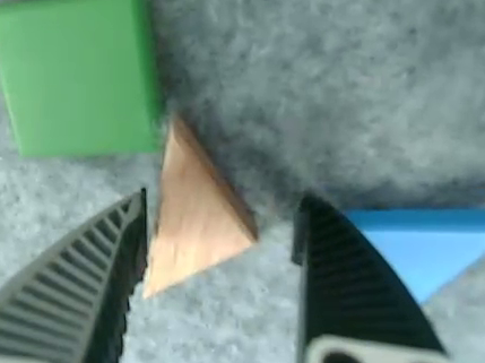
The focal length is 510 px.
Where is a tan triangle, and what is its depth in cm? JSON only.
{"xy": [195, 217], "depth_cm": 10.8}
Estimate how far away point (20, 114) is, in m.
0.109
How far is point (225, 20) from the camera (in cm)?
9.9
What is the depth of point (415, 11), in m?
0.093
